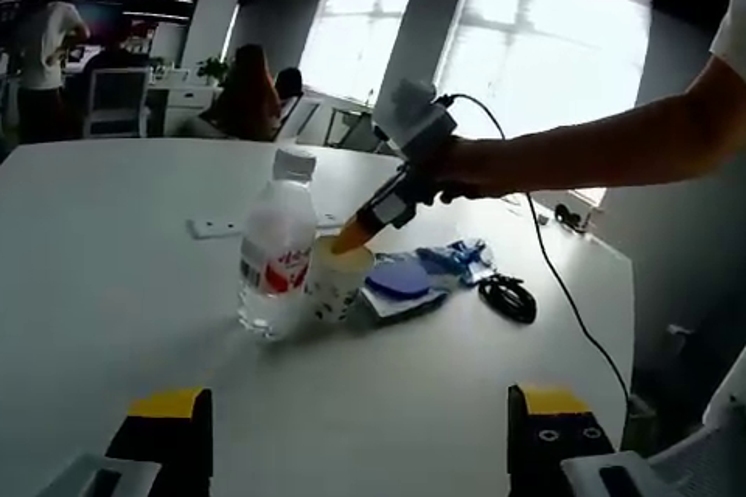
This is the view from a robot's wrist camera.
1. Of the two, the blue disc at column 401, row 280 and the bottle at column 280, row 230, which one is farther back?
The blue disc
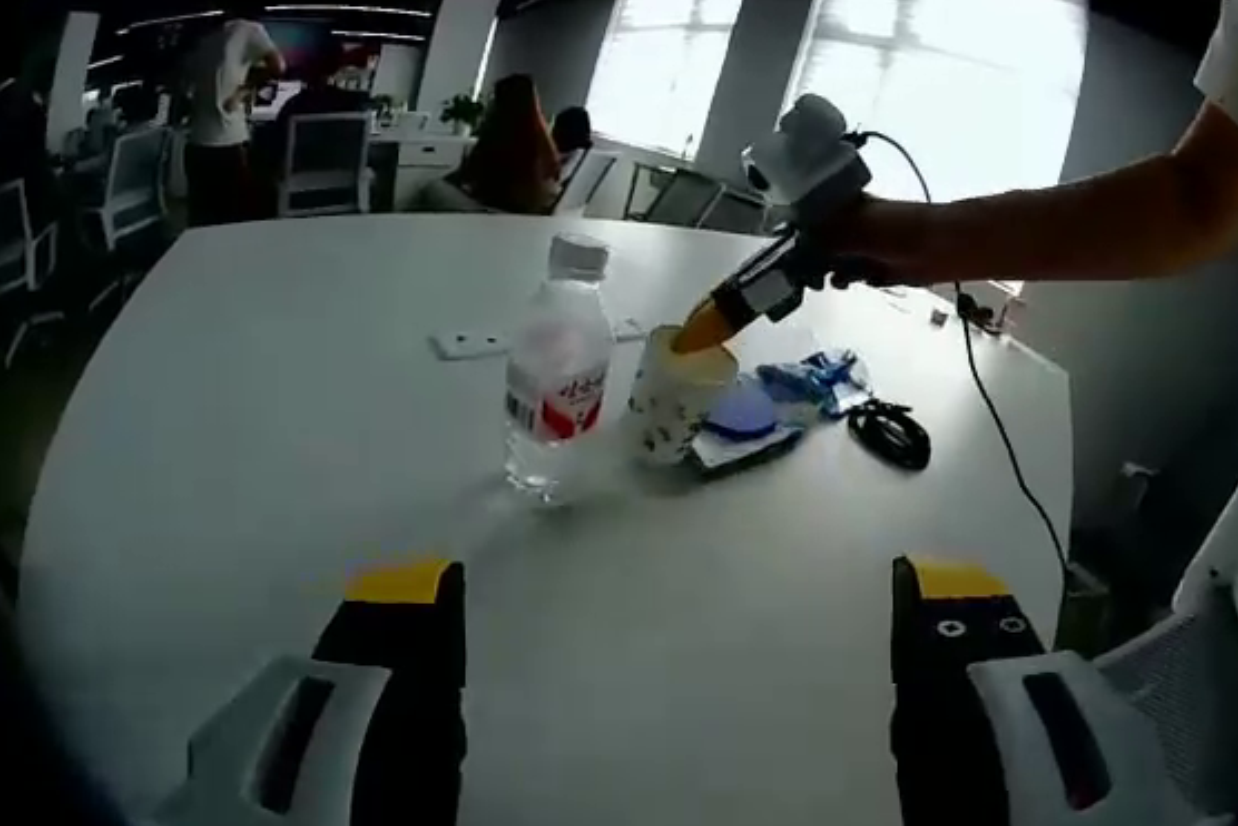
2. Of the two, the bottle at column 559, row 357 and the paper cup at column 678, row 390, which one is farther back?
The paper cup
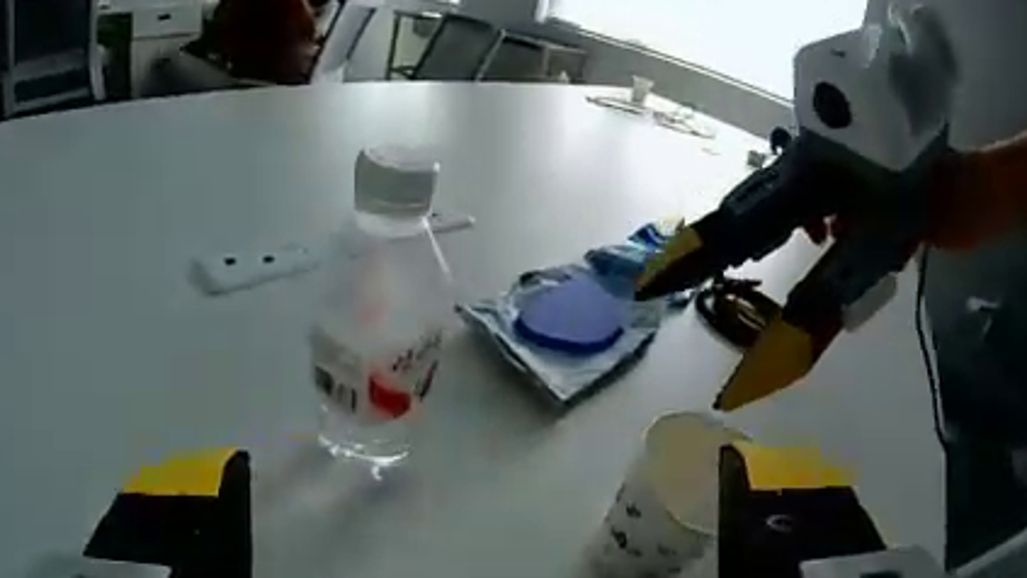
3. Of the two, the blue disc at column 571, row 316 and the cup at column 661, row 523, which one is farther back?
The blue disc
